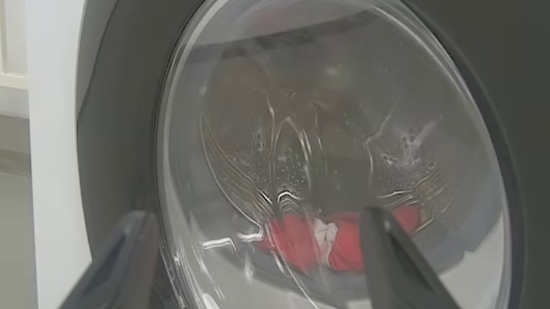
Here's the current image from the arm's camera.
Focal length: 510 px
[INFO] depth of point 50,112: 18.5 inches.
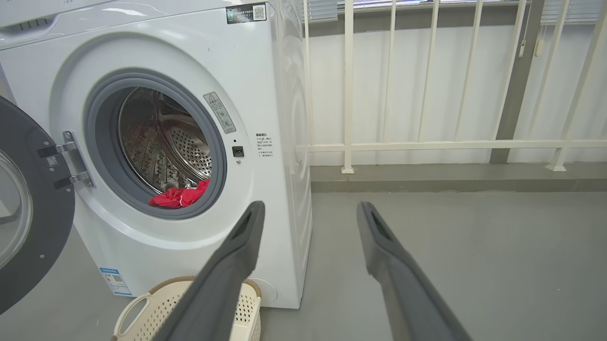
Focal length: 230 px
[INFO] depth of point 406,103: 50.2 inches.
